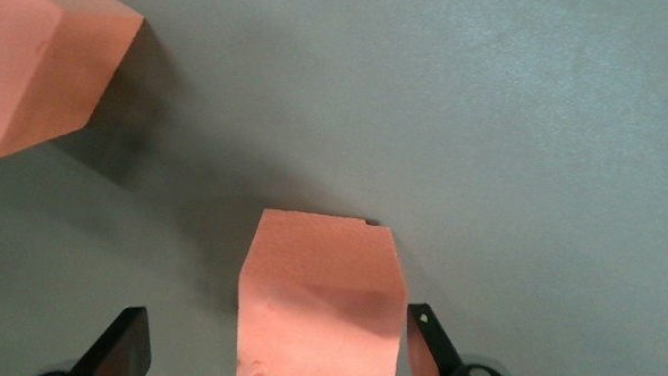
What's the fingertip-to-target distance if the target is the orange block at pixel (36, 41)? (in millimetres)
The straight-line distance between the gripper tips and the orange block at pixel (36, 41) is 121mm.
